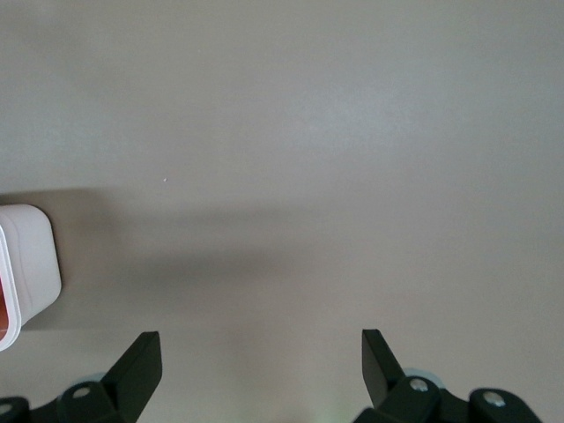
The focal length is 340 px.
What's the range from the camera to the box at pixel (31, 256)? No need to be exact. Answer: approx. 0.55 m
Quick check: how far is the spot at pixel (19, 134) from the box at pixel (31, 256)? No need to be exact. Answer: approx. 0.23 m
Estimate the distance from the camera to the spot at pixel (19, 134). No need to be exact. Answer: approx. 0.61 m
